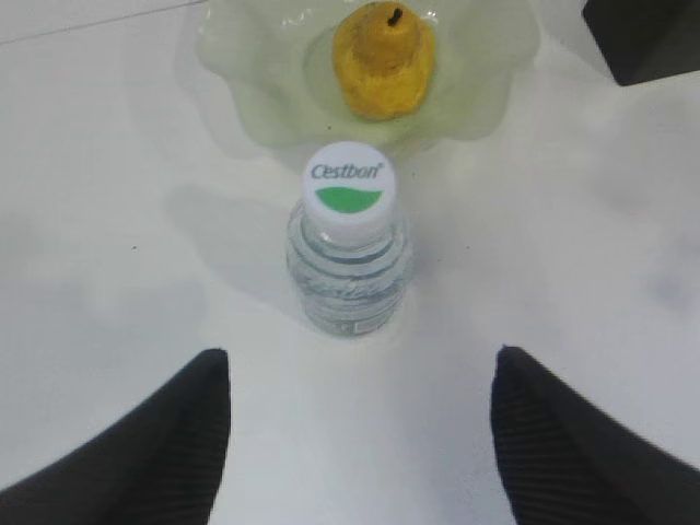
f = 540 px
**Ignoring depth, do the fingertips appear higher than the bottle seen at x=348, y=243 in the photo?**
no

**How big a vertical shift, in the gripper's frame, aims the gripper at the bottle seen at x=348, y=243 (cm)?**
0.8 up

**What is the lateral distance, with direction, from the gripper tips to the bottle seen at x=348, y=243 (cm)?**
0.3 to the left

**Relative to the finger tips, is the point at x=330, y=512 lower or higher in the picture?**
lower

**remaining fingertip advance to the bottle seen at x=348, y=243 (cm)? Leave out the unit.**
7.0

